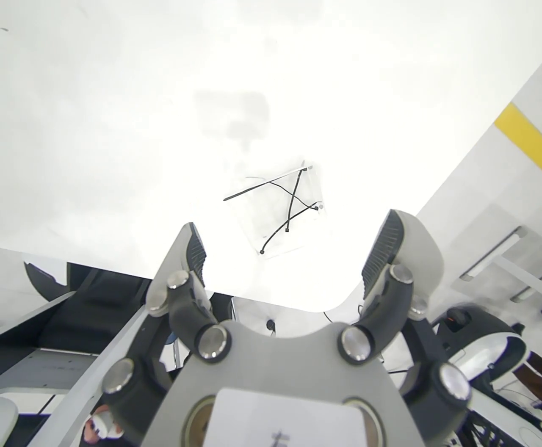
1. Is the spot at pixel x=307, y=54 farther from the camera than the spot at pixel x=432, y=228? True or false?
false
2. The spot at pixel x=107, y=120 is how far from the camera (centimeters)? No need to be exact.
18
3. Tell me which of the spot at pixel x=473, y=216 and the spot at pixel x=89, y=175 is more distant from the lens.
spot at pixel x=473, y=216
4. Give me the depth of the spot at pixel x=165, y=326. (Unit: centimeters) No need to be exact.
8
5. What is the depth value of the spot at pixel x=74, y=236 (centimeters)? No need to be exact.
23
